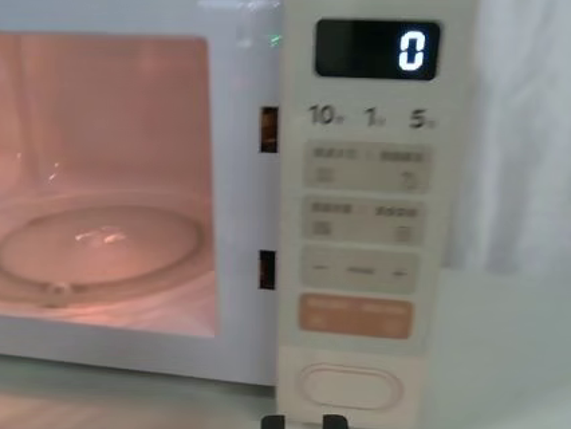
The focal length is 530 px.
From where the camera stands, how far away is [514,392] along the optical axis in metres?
0.35

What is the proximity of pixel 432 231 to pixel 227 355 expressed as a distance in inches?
5.73

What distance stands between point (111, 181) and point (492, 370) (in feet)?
1.47

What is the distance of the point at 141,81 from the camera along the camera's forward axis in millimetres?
579

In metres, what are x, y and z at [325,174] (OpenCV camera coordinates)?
(0.018, -0.018, 0.246)

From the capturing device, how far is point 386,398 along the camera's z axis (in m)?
0.28

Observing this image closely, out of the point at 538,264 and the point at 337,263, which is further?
the point at 538,264

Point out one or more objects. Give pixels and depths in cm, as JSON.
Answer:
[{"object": "button", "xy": [349, 386], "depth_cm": 28.1}]

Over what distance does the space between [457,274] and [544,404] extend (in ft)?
0.62

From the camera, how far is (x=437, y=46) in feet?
0.72

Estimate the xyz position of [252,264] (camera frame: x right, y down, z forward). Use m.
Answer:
(-0.017, 0.026, 0.269)

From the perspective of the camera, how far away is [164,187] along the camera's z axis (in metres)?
0.60

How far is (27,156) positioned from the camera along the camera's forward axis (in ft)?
1.95

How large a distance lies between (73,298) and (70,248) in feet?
0.32

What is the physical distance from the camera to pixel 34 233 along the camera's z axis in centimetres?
47.2

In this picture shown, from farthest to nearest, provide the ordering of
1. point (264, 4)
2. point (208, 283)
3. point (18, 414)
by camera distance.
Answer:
1. point (208, 283)
2. point (18, 414)
3. point (264, 4)

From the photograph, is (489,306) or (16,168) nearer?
(489,306)

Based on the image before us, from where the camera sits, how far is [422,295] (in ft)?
0.84
